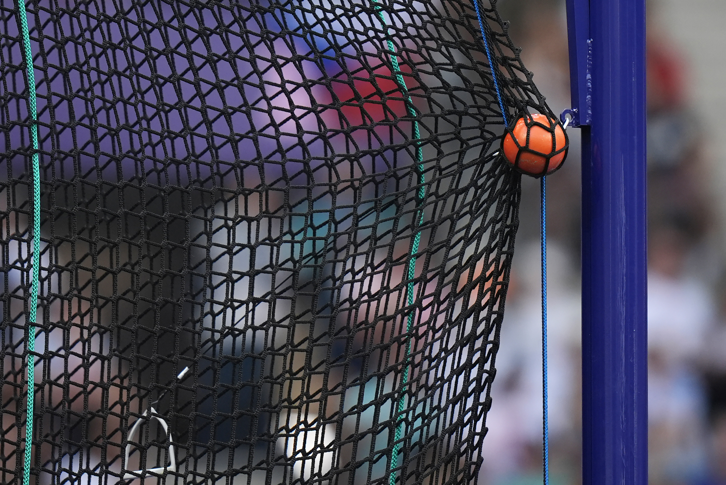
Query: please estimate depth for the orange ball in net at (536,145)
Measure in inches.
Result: 59.5 inches.
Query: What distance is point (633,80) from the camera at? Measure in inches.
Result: 60.5 inches.
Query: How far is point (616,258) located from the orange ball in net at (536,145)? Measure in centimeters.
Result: 24.0 centimeters.
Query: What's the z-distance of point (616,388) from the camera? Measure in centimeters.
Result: 153.4 centimeters.
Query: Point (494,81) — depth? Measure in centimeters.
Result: 158.9 centimeters.
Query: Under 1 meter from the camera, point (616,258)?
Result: No.
